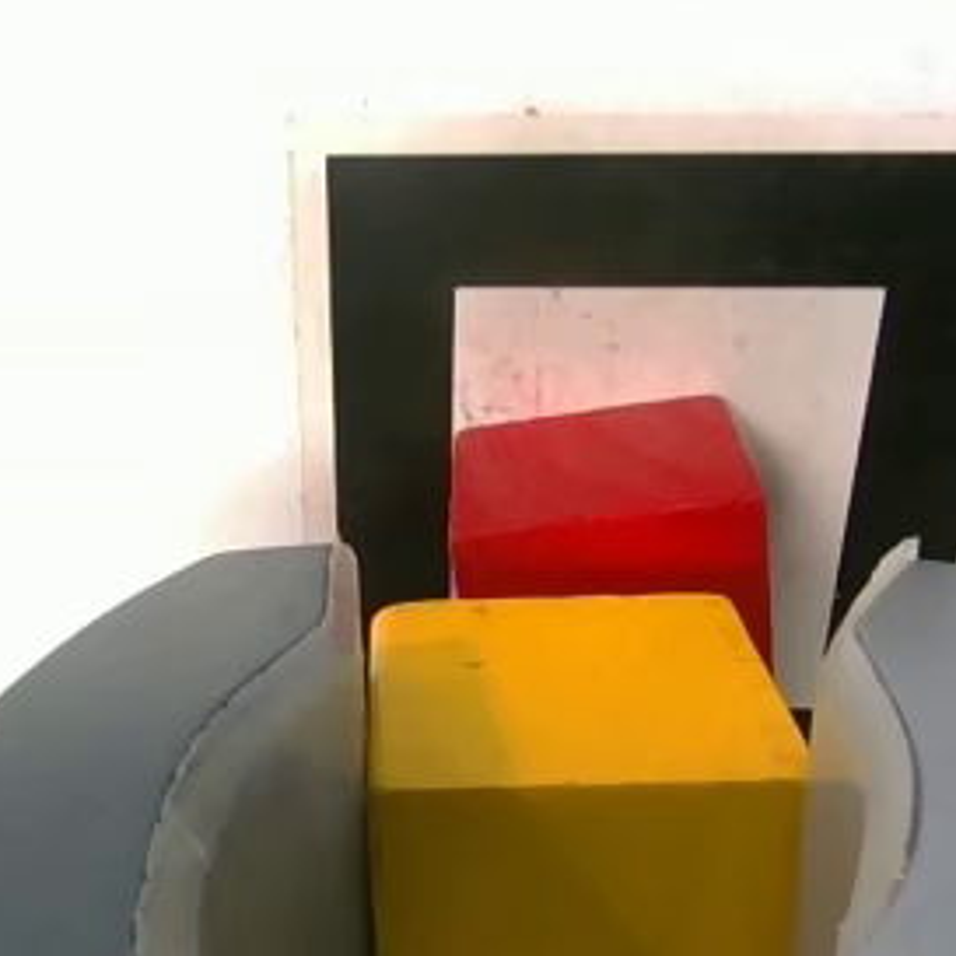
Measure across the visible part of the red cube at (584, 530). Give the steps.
Real size ≈ 4.0 cm
Opposite edges: (449, 530), (768, 530)
Apparent size = 768 − 449 = 319 px
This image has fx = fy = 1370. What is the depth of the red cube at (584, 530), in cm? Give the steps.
Distance = focal length × real size ÷ apparent size = 1370 × 4.0 ÷ 319 = 17.2 cm
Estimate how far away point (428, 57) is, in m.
0.183
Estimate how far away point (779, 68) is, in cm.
18.0
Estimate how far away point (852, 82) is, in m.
0.181
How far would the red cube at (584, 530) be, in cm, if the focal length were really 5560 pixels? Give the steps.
Distance = focal length × real size ÷ apparent size = 5560 × 4.0 ÷ 319 = 69.7 cm
